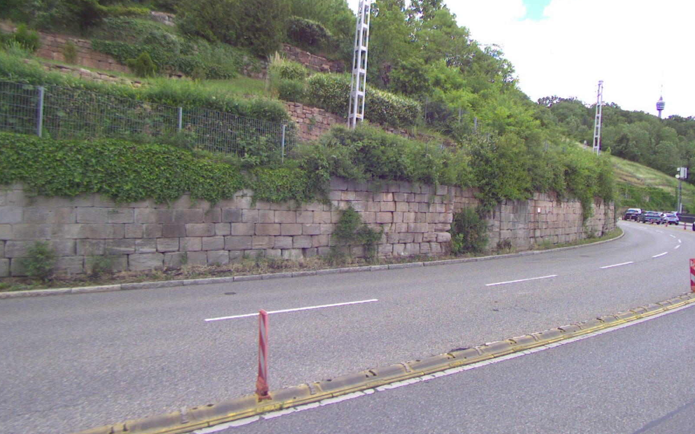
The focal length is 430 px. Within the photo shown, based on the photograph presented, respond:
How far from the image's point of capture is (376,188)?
12082 mm

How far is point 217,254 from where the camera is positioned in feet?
32.4

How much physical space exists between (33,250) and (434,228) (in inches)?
410

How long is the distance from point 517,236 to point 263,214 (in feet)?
35.7

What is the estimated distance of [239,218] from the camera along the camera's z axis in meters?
10.1

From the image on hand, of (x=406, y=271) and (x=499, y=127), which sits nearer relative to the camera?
(x=406, y=271)

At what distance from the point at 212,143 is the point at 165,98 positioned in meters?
1.39

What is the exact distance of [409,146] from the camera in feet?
43.7

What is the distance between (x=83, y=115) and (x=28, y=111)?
0.95 m

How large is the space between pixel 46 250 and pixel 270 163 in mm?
4867

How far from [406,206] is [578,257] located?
21.3ft

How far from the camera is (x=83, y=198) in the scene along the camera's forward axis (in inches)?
335

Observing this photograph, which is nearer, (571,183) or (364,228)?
(364,228)

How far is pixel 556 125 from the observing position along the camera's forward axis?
27276mm

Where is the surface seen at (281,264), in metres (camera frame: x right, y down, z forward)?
(-1.59, 1.10, 10.41)

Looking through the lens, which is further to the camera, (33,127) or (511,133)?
(511,133)

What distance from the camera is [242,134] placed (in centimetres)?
1060

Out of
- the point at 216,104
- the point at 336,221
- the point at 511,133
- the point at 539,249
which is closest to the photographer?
the point at 216,104

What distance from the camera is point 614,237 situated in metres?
24.7

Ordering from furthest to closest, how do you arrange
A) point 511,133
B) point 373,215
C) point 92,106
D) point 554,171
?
point 554,171 > point 511,133 > point 373,215 > point 92,106

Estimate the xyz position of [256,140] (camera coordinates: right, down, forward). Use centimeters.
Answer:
(-214, -174, 1017)

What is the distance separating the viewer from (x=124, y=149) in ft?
29.0

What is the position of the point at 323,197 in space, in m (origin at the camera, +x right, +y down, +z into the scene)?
(-0.63, -0.51, 11.30)
